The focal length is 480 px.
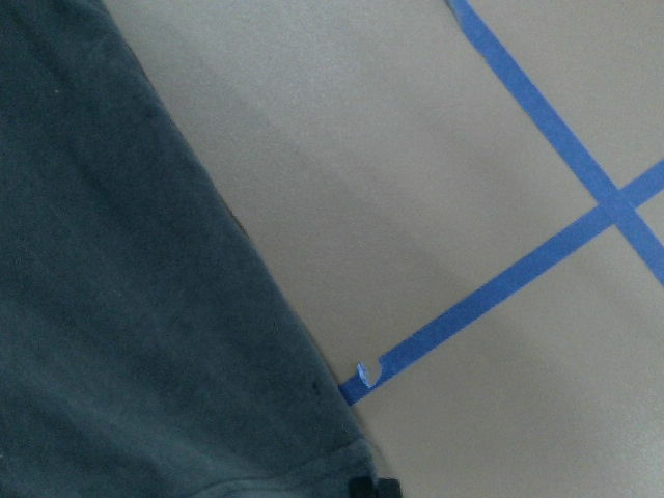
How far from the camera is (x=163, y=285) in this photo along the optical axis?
0.214m

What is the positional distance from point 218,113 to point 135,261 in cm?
7.9

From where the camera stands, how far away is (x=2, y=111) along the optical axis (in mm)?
223

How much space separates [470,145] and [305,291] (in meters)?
0.097

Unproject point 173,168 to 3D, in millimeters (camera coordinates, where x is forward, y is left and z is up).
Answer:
(219, 73, 36)

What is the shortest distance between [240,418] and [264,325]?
0.040 m

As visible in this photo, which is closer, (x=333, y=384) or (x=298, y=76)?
(x=333, y=384)

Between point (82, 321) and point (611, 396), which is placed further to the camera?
point (82, 321)

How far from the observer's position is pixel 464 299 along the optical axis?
0.206m

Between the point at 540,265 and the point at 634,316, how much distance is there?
0.139 feet

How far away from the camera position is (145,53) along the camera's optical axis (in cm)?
23.4

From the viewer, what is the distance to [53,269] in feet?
0.719

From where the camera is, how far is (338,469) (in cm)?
18.9

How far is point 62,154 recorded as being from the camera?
221 mm

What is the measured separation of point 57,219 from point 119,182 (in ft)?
0.113

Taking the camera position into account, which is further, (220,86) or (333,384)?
(220,86)

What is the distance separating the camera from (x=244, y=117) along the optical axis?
0.225m

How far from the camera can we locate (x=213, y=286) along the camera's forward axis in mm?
213

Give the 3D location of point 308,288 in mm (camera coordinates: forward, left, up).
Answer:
(215, 11, -19)

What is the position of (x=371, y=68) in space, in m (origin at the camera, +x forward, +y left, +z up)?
(0.219, -0.018, 0.081)

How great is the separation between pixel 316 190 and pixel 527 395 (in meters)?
0.126
